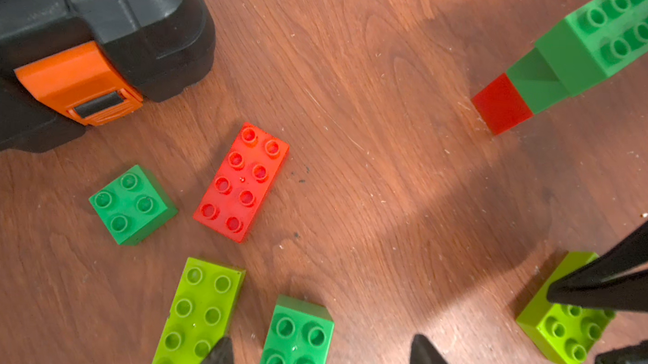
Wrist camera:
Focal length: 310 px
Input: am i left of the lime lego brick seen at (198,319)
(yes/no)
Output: no
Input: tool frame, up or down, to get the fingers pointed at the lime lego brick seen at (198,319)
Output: It's down in the gripper's frame.
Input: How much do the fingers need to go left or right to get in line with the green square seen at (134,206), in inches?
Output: It's 4.4 in to the left.
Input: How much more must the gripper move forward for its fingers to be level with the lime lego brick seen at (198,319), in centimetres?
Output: It's 5.5 cm.
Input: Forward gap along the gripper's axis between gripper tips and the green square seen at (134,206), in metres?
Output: About 0.089 m.
